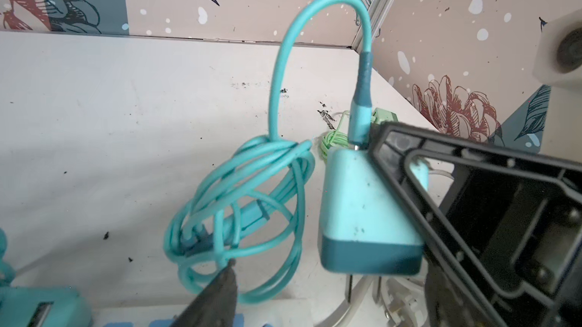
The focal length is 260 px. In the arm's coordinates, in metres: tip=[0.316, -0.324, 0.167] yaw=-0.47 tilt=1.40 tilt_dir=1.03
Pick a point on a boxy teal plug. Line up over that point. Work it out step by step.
Boxy teal plug: at (363, 209)
Where the gripper would land: (328, 275)
Gap right in the picture ≈ 0.005 m
Gap up in the picture ≈ 0.014 m
Picture right, in the arm's axes = (cos(yaw), sin(yaw)) = (cos(-0.47), sin(-0.47)) = (0.892, -0.453)
Picture up, in the arm's axes = (-sin(yaw), cos(yaw)) = (0.453, 0.892)
Move = gap right * picture right + gap up * picture up = 0.005 * (0.892, -0.453) + 0.014 * (0.453, 0.892) = (0.011, 0.010) m
Target = tip + move = (0.316, -0.324) + (0.011, 0.010) = (0.327, -0.314) m
Distance to move = sqrt(0.011^2 + 0.010^2) = 0.015 m
Already lined up (within 0.02 m)? 0.015 < 0.02, so yes
